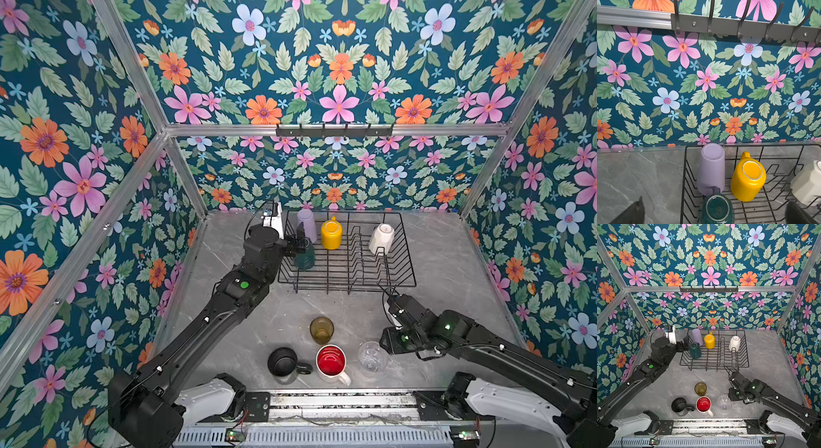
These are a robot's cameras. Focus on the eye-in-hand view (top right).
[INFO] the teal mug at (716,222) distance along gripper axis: 10.1 cm.
